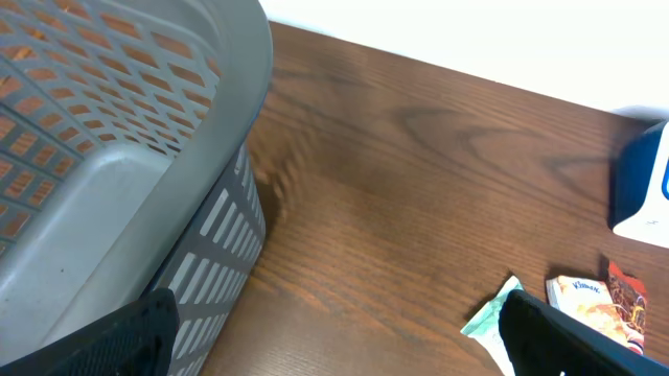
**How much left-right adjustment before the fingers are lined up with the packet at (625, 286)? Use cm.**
right by 29.9 cm

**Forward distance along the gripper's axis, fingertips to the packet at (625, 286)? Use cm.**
approx. 19.8 cm

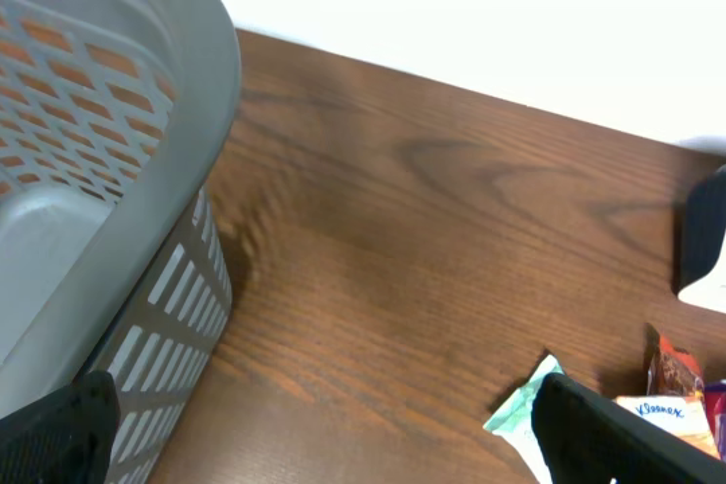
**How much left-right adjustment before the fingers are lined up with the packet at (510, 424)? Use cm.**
right by 14.6 cm

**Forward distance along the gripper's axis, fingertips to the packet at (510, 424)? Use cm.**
approx. 17.1 cm

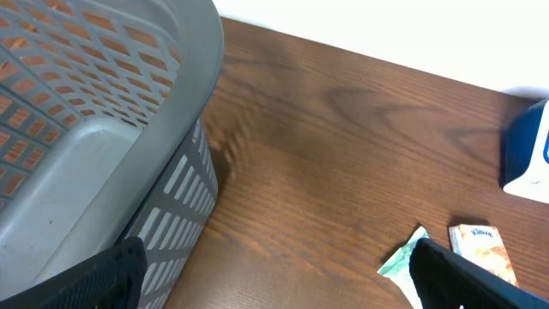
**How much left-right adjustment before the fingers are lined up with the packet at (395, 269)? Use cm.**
right by 15.4 cm

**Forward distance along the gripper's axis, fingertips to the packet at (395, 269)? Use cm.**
approx. 18.3 cm

